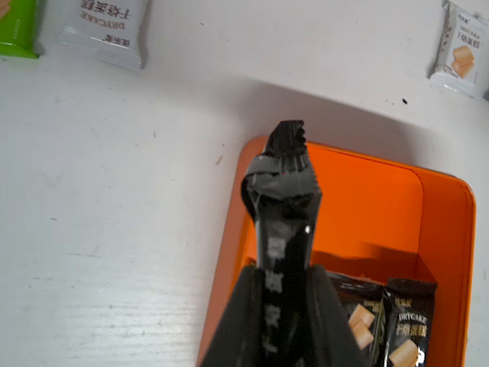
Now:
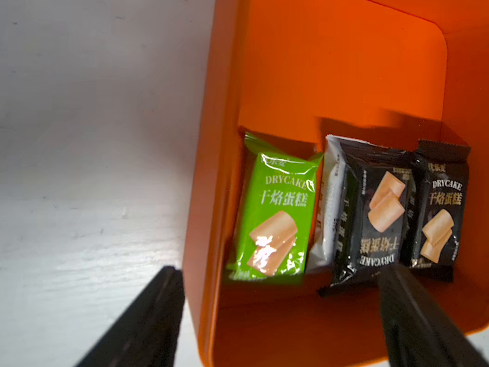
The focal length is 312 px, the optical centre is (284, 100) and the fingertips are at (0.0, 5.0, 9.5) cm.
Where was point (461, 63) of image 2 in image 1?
[433, 208]
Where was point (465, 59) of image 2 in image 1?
[435, 206]
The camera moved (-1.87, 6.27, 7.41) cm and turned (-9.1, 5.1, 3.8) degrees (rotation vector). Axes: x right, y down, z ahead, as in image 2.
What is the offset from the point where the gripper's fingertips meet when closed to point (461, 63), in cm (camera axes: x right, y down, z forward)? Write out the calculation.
Same point in image 1: (433, 208)
Lens distortion: small, but non-square pixels can throw off triangulation
Depth ≈ 23.3 cm
Right of the camera ≈ 13.3 cm
Down from the camera ≈ -2.6 cm
Offset = (right, down, depth) - fingertips = (13.3, -2.6, 23.3) - (0.0, 5.0, 9.5) = (13.3, -7.6, 13.8) cm
Between the fingers? no
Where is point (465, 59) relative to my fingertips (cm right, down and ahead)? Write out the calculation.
Same point in image 1: (435, 206)
Lens distortion: small, but non-square pixels can throw off triangulation
Depth ≈ 23.1 cm
Right of the camera ≈ 13.5 cm
Down from the camera ≈ -2.8 cm
Offset = (right, down, depth) - fingertips = (13.5, -2.8, 23.1) - (0.0, 5.0, 9.5) = (13.5, -7.8, 13.6) cm
Between the fingers? no
